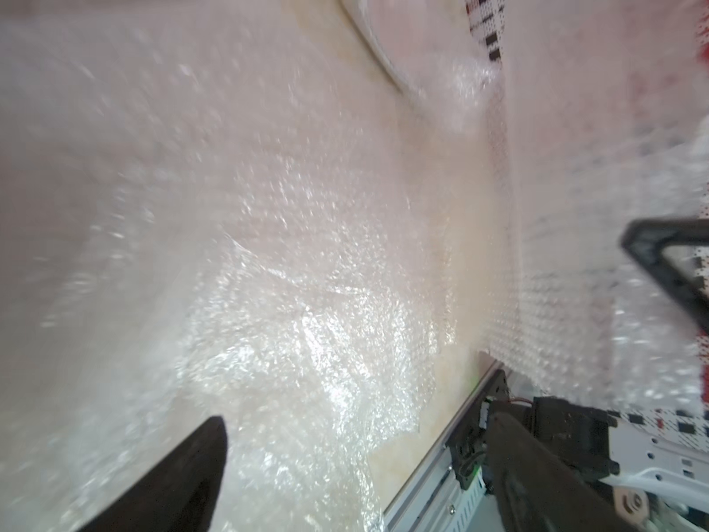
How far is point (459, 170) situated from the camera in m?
0.495

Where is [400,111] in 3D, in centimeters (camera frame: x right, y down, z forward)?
(5.9, -18.6, 38.2)

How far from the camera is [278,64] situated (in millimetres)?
252

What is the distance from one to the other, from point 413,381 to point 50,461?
0.299m

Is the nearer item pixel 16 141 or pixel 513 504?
pixel 513 504

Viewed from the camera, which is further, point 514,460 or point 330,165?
point 330,165

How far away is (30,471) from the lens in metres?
0.135

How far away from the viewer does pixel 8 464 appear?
0.430 ft

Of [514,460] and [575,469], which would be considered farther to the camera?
[575,469]

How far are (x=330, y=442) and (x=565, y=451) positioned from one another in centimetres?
28.5

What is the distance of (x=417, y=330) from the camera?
361mm

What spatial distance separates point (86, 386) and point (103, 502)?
56 mm

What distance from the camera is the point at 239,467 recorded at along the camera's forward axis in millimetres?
198

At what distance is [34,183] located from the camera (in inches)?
5.62

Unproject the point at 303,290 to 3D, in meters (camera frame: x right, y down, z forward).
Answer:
(-0.041, 0.018, 0.244)

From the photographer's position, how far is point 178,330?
0.179 meters

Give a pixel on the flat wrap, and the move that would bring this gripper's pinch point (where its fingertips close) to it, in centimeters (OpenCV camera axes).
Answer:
[294, 298], offset (-4.8, -2.5, 14.2)

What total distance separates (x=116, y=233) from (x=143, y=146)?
51mm
